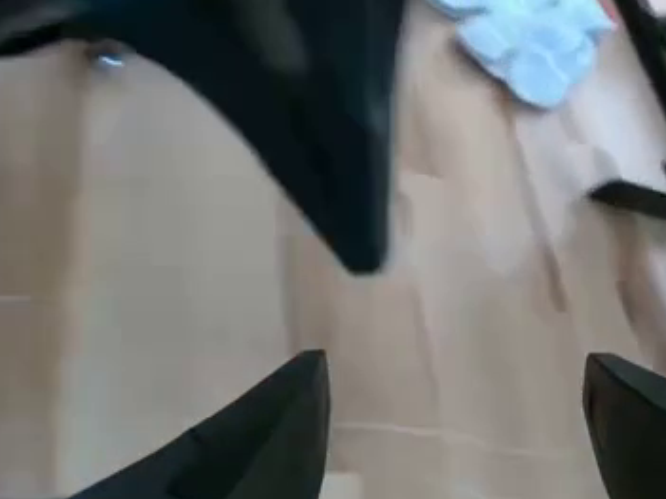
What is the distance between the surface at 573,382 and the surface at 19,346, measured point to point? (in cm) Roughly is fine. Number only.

22

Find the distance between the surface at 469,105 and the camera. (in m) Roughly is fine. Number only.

0.33

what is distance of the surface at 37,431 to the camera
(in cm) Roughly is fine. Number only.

16

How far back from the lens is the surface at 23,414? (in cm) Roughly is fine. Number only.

16

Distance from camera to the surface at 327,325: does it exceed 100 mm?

Yes.

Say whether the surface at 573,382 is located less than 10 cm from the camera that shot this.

No.

